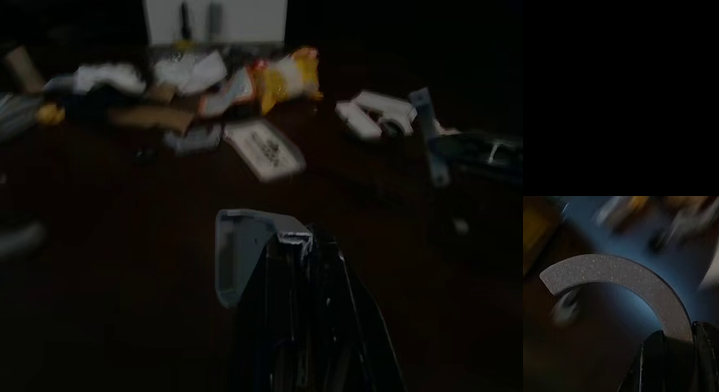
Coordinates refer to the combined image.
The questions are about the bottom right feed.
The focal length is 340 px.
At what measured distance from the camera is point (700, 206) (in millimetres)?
318

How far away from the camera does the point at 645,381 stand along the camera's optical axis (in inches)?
3.13

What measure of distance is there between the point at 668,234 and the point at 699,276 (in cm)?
9.6

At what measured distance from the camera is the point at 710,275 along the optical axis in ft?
0.80

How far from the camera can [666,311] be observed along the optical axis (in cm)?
10.3

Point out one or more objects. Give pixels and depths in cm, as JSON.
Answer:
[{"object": "curved grey scrap", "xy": [624, 279], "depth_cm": 10.9}]

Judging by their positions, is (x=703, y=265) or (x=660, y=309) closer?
(x=660, y=309)

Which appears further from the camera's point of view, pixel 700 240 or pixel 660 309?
pixel 700 240

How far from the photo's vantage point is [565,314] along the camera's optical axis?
427 mm

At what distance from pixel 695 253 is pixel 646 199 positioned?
206 mm

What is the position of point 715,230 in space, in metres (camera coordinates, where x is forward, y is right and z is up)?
(0.278, 0.079, 0.054)

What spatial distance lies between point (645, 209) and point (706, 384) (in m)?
0.39

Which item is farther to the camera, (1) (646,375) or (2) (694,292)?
(2) (694,292)

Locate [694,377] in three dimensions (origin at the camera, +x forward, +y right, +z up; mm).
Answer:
(100, 22, -25)

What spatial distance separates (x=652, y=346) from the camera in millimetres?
93

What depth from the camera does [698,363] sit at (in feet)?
0.29

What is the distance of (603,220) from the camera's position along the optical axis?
56.6cm

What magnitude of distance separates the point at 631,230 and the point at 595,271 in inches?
12.95
